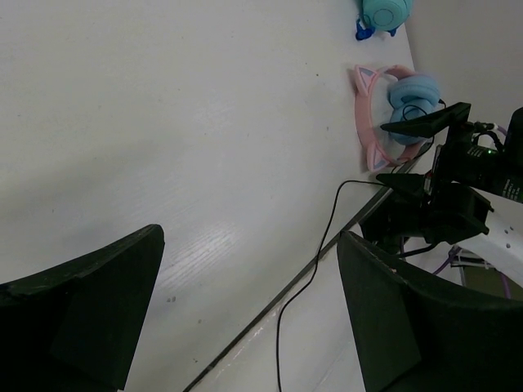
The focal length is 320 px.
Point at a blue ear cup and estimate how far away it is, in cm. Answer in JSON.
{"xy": [386, 15], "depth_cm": 53.3}
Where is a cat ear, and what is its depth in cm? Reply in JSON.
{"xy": [365, 75], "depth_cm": 51.3}
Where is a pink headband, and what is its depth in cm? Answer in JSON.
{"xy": [378, 159], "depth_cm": 52.6}
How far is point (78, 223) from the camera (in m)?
0.25
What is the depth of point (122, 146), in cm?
27.2
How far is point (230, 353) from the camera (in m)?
0.34
